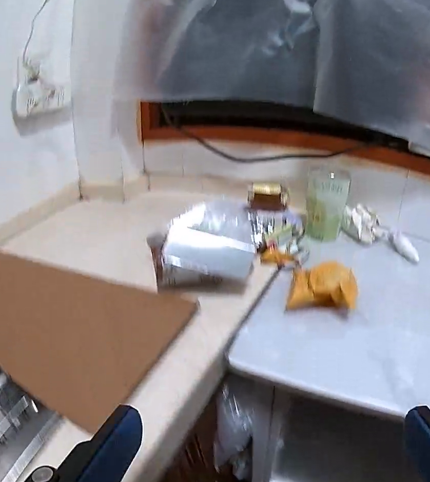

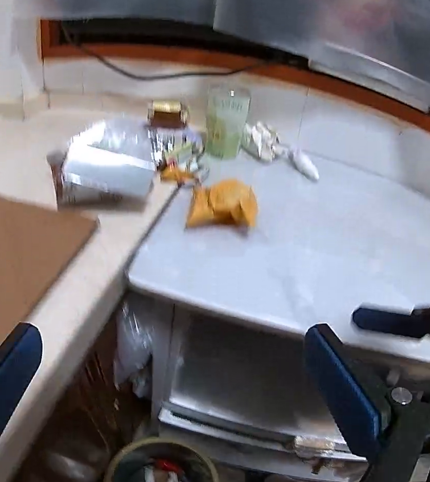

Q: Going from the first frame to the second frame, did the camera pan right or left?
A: Right.
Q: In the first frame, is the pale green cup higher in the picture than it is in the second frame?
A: No.
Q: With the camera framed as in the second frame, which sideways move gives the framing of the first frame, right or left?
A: Left.
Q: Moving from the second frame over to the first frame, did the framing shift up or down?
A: Up.
